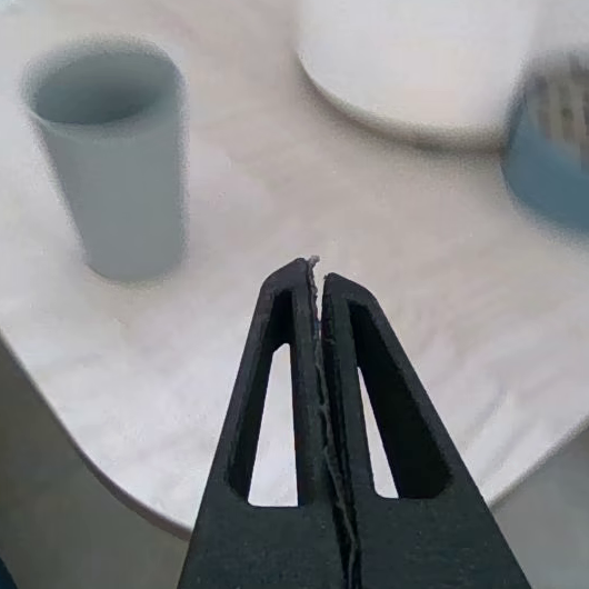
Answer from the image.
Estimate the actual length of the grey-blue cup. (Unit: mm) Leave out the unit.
126
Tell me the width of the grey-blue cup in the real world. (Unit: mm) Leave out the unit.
65
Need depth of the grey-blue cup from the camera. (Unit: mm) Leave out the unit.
373
